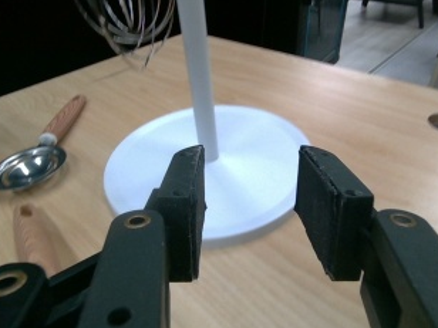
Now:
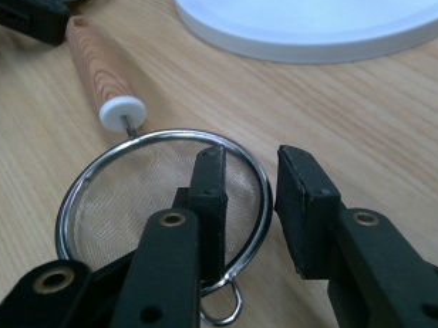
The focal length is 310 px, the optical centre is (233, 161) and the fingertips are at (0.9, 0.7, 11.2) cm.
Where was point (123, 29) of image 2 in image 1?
[62, 210]
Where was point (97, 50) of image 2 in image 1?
[36, 242]
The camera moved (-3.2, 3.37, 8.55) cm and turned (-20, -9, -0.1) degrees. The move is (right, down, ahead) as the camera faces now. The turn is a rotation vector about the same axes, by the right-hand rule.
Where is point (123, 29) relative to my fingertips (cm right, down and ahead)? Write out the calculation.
Match in image 1: (62, 210)
Lens distortion: small
Without the rotation = (62, 210) rotated by (20, 9, 0.1) degrees = (120, 101)
Shift in y = 101 − 29 = 72 px
Pixels from centre = 101 − 161 = -60 px
Depth = (focal length × move down − pixels from centre × move ahead) / shift = (310 × 3.37 − (-60) × 8.55) / 72 = (1044.7 − (-513)) / 72 = 1557.7 / 72 = 21.6 cm
Right of the camera ≈ -7.7 cm
Down from the camera ≈ -9.3 cm
Offset = (right, down, depth) − fingertips = (-7.7, -9.3, 21.6) − (0.9, 0.7, 11.2) = (-8.6, -10.0, 10.4) cm
Is that point where the fingertips would close? no
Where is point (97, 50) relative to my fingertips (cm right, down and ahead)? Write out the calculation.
Match in image 1: (36, 242)
Lens distortion: small
Without the rotation = (36, 242) rotated by (20, 9, 0.1) degrees = (103, 129)
Shift in y = 129 − 50 = 79 px
Pixels from centre = 129 − 161 = -32 px
Depth = (focal length × move down − pixels from centre × move ahead) / shift = (310 × 3.37 − (-32) × 8.55) / 79 = (1044.7 − (-273.6)) / 79 = 1318.3 / 79 = 16.7 cm
Right of the camera = (x − centre x) × depth / focal length = (97 − 233) × 16.7 / 310 = -7.3 cm
Down from the camera = (y − centre y) × depth / focal length = (50 − 161) × 16.7 / 310 = -6.0 cm
Offset = (right, down, depth) − fingertips = (-7.3, -6.0, 16.7) − (0.9, 0.7, 11.2) = (-8.2, -6.7, 5.5) cm
Is that point where the fingertips would close? no
